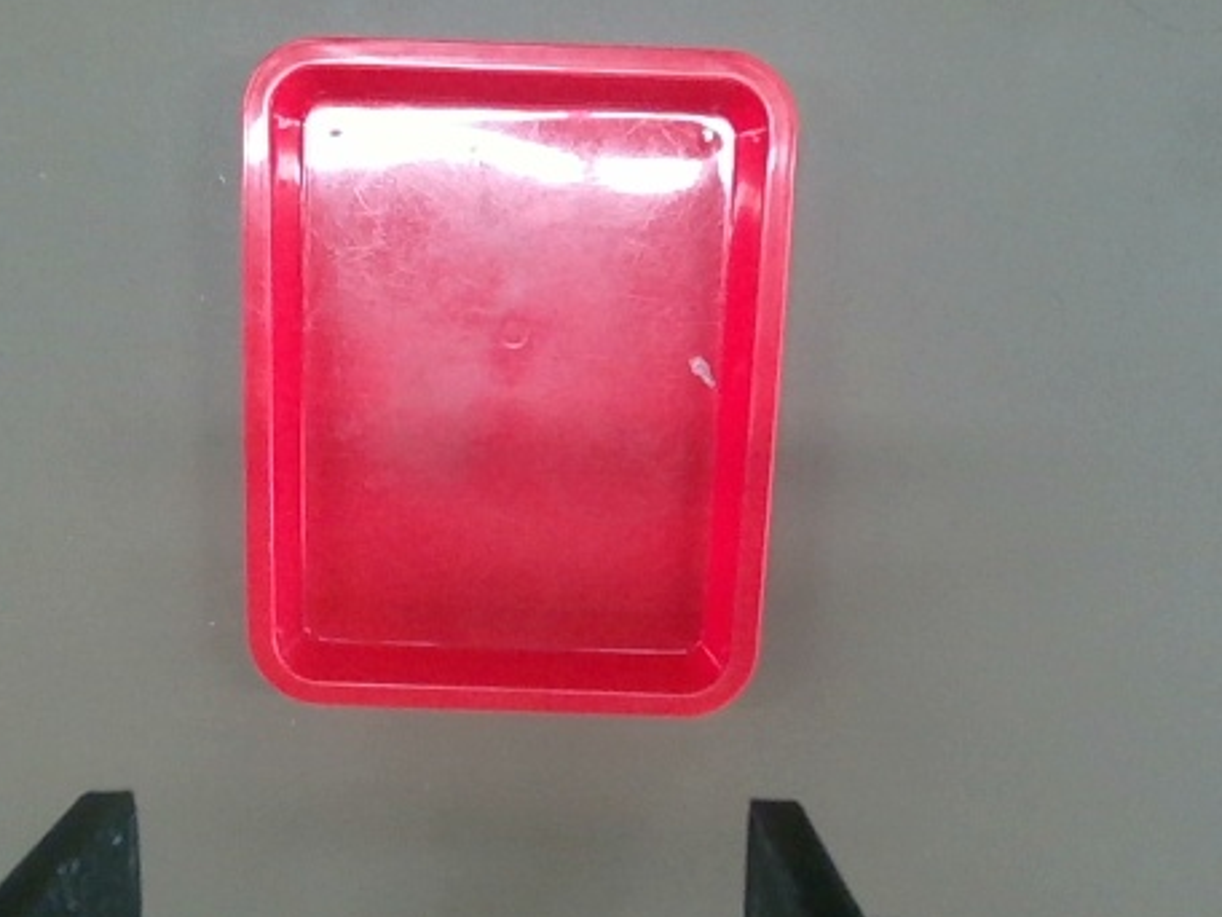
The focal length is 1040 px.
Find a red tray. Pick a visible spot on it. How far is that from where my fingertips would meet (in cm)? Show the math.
Where the fingertips would meet: pixel (453, 821), depth ≈ 16.4 cm
Red tray: pixel (515, 414), depth ≈ 54.3 cm
Forward = object depth - fingertip depth = 54.3 - 16.4 = 37.9 cm
Right of the fingertips ≈ 0.8 cm
Down from the fingertips ≈ -7.5 cm
Total distance = sqrt(forward^2 + right^2 + down^2) = sqrt(37.9^2 + 0.8^2 + (-7.5)^2) = 38.6 cm
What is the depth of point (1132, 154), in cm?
51.7
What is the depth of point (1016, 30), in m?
0.507
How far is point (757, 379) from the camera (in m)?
0.512
